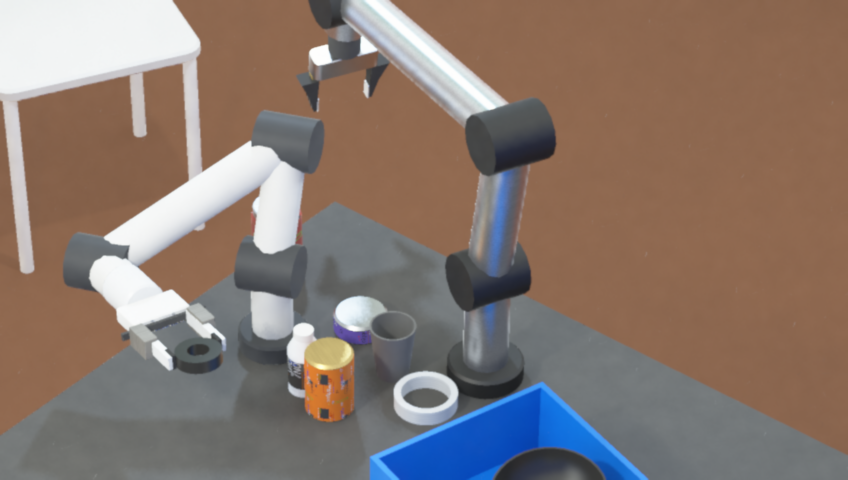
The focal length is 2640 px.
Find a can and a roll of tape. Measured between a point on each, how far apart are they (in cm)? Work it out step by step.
Can: at (329, 379), depth ≈ 390.3 cm
Roll of tape: at (423, 413), depth ≈ 394.1 cm
Gap in the image plane ≈ 14.9 cm
Depth gap = 394.1 - 390.3 = 3.8 cm
Distance = √(gap in the image plane² + depth gap²) = √(14.9² + 3.8²) = 15.4 cm
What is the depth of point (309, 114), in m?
5.993
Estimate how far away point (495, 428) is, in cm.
383.1
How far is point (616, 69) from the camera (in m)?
6.153
